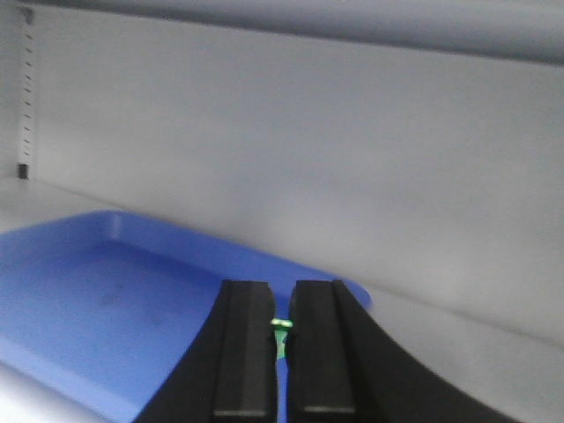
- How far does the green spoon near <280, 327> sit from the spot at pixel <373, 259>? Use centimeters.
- 43.6 centimeters
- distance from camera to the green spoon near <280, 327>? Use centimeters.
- 9.9 centimeters
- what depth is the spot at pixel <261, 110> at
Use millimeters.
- 547 millimeters
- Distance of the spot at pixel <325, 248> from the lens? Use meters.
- 0.539 meters
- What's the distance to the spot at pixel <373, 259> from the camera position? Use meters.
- 0.518 meters
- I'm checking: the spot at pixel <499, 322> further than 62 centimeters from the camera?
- No
